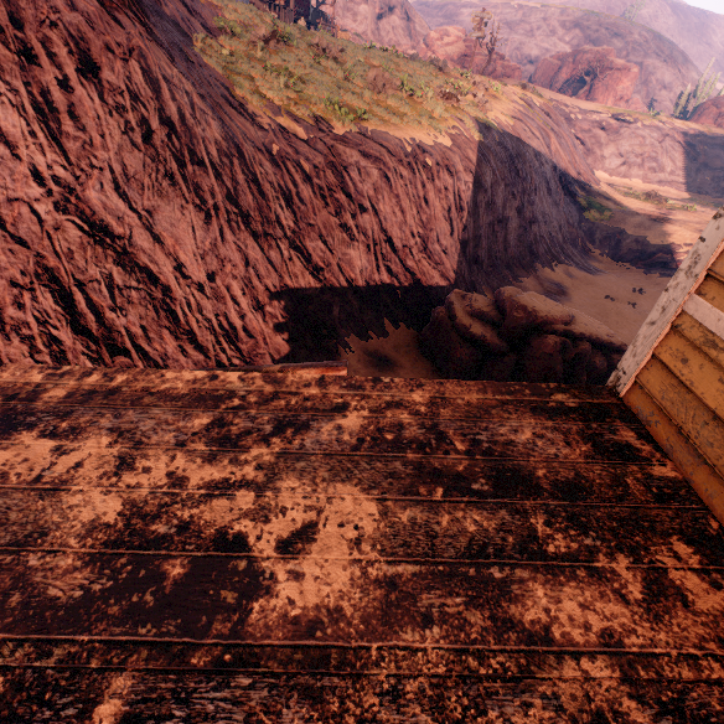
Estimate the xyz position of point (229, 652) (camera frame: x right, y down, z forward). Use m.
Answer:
(-0.49, 1.08, 1.51)

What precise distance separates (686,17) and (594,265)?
9612 centimetres

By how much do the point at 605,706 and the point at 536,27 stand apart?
8189 centimetres

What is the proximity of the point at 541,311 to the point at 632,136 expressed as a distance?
3859cm

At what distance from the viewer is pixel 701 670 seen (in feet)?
4.84

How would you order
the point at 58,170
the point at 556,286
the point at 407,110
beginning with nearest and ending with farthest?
the point at 58,170 → the point at 407,110 → the point at 556,286

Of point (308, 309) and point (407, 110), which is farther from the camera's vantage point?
point (407, 110)

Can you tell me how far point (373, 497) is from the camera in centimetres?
206

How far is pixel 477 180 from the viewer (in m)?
14.0

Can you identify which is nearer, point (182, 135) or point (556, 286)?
point (182, 135)

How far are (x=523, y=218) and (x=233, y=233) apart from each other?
43.4 feet

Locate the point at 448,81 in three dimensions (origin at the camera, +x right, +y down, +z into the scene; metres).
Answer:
(4.25, -13.83, 19.15)

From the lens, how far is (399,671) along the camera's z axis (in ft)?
4.81

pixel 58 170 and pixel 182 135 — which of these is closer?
pixel 58 170

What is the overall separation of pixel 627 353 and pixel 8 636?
11.7 feet

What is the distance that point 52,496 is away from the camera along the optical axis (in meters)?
2.03

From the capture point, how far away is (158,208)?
25.0 feet

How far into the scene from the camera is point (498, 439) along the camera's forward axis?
241cm

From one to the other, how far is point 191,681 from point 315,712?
17.9 inches

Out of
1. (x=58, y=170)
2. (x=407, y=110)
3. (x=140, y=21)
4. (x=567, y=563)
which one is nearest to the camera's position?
(x=567, y=563)

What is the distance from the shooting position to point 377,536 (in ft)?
6.19

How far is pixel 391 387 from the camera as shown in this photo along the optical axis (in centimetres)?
280

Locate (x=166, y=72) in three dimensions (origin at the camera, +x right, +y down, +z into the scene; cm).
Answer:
(-375, -558, 764)
